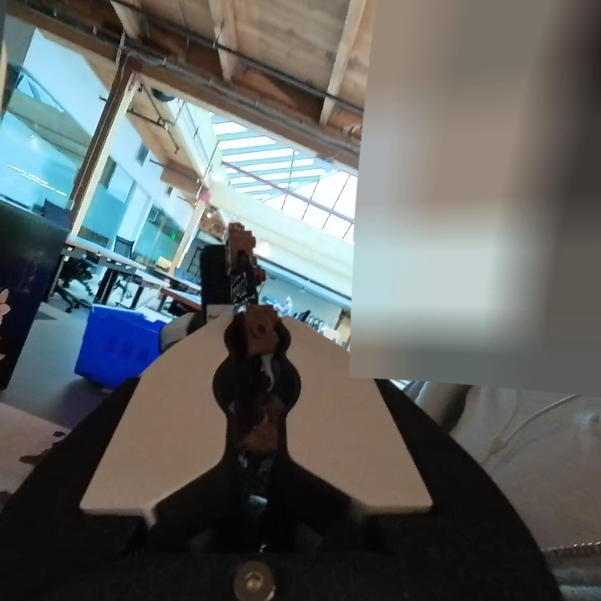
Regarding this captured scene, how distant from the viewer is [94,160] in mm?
4191

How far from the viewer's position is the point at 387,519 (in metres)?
0.06

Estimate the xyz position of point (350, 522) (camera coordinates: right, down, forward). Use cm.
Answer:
(0.9, 4.0, 5.9)

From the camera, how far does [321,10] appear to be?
3388 mm

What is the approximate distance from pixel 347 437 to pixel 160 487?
0.134 ft

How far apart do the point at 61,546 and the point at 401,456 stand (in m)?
0.07

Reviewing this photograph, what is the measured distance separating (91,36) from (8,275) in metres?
5.37

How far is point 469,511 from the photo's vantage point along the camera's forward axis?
62 mm

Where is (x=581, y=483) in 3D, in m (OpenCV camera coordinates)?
(0.131, 0.088, 0.173)

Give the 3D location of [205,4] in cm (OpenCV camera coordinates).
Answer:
(-98.9, -290.3, 375.4)

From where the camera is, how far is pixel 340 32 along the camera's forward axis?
3.52 m

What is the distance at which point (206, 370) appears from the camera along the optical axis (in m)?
0.09

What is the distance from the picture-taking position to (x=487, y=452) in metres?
0.23

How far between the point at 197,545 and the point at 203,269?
208 millimetres

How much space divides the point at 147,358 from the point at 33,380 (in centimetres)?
13.9

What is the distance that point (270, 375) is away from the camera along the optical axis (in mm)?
121

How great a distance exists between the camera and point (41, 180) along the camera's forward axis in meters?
4.33
